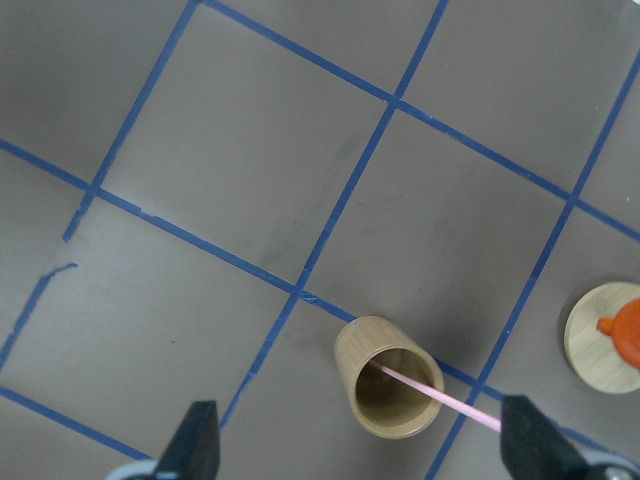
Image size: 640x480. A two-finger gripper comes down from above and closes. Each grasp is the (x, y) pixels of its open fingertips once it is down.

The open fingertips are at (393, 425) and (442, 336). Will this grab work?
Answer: No

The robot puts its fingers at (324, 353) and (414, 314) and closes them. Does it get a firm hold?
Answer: No

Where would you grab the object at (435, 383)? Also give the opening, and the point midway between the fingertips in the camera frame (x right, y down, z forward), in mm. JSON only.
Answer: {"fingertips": [[405, 332], [429, 429]], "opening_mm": 89, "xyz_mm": [80, 126, 404]}

